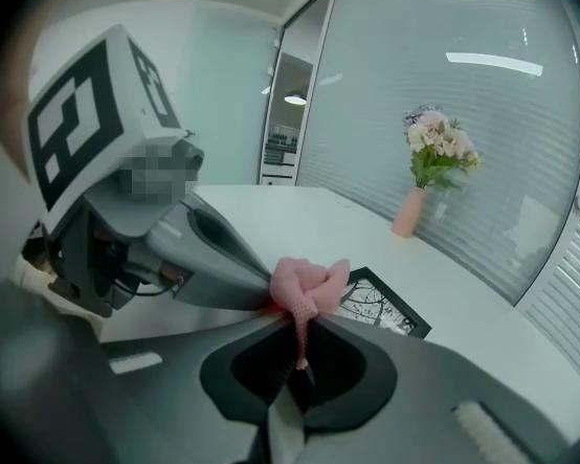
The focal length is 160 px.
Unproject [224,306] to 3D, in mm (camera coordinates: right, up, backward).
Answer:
(-45, -50, -99)

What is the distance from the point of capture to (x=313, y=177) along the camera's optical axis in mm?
805

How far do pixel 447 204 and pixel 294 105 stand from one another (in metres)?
2.18

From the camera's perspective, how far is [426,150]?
21.1cm

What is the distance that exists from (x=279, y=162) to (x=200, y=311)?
216.0 centimetres

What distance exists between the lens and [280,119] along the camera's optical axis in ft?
5.83

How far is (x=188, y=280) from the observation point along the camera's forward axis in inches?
2.98

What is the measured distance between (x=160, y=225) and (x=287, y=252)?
177mm

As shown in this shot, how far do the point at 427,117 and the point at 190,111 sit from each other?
1775 millimetres

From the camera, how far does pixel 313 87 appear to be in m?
0.70

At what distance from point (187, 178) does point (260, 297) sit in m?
0.10

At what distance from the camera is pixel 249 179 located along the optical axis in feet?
5.69

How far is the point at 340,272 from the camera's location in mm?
129

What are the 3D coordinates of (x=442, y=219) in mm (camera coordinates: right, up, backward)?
(398, 35, -309)

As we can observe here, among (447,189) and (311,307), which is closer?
(311,307)

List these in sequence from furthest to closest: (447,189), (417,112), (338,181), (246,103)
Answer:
(246,103), (338,181), (447,189), (417,112)

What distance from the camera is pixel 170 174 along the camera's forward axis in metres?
0.08

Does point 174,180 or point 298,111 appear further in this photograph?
point 298,111

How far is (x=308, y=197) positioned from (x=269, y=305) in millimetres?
423

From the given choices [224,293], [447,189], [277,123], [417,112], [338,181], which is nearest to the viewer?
[224,293]

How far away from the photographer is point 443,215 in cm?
30.5

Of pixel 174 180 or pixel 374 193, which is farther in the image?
pixel 374 193

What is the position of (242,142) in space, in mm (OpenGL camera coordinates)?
(-506, 925, -1504)
